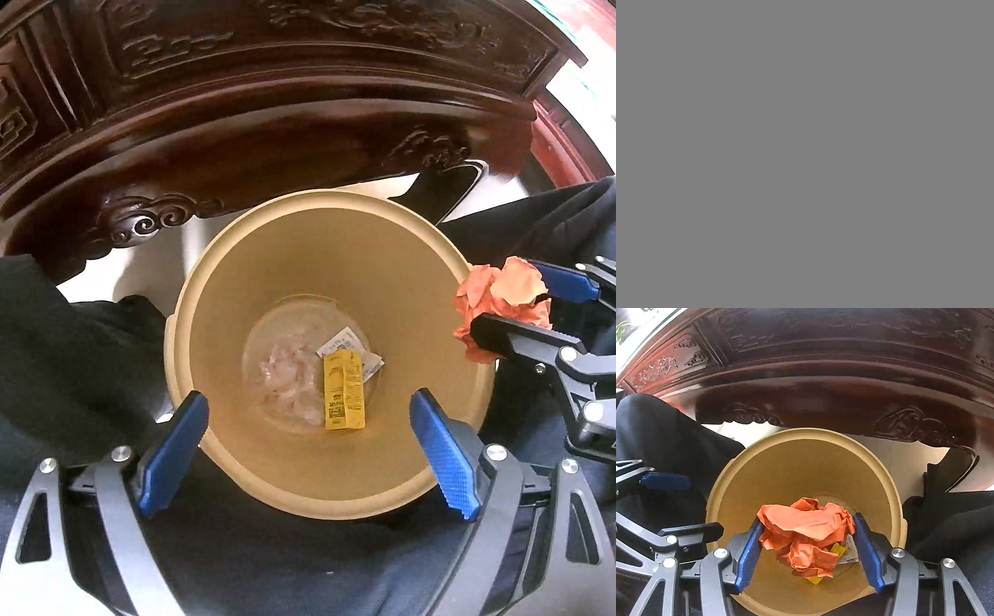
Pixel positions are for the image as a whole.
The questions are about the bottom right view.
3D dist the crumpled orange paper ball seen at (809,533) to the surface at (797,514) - 1.6cm
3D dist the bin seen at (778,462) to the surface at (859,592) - 24.7cm
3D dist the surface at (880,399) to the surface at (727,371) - 23.7cm
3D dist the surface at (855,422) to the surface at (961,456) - 22.2cm
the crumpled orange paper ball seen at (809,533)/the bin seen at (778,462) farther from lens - The bin
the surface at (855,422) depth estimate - 25.9cm
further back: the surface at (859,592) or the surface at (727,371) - The surface at (727,371)
